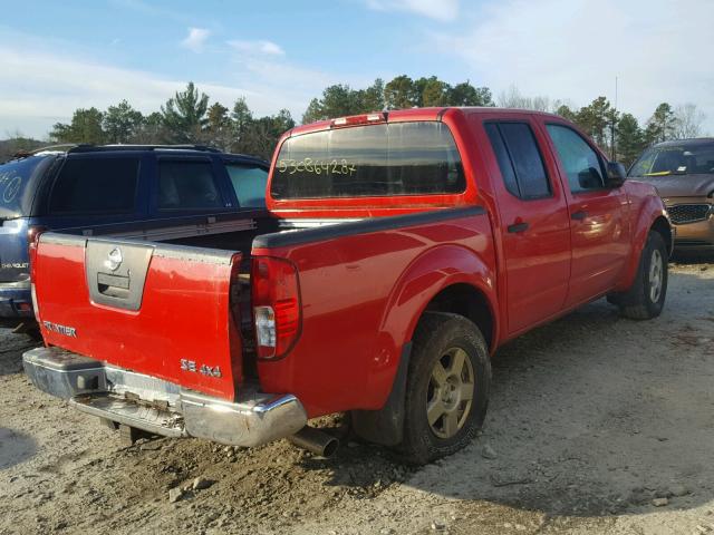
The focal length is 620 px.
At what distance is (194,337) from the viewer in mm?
2668

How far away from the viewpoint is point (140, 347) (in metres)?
2.94

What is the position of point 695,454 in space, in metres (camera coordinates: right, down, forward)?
(1.92, 1.06, 3.49)

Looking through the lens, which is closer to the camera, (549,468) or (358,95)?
(549,468)

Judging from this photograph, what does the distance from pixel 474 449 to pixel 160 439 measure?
2.01m

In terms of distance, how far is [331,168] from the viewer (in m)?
4.65

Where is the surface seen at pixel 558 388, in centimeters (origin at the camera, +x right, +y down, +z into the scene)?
(149, 90, 457)

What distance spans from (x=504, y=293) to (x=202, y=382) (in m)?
2.13

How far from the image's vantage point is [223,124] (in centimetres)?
4584

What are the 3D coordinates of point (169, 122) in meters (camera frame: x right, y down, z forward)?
(-14.01, -10.85, 45.94)

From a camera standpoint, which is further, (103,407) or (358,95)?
(358,95)

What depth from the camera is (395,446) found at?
3348 millimetres

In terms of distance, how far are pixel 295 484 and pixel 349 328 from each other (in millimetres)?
1044

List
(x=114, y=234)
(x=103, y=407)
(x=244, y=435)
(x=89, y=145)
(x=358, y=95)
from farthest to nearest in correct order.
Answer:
(x=358, y=95)
(x=89, y=145)
(x=114, y=234)
(x=103, y=407)
(x=244, y=435)

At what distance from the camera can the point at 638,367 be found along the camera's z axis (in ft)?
16.3

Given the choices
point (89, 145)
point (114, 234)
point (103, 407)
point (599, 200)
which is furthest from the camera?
point (89, 145)

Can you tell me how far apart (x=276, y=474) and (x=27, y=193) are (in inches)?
139

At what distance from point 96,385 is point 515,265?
8.68ft

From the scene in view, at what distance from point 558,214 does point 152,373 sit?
10.1 feet

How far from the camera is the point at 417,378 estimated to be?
3.27 meters

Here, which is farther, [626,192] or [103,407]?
[626,192]

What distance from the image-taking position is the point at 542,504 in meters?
3.04

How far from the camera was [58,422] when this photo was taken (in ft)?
14.3
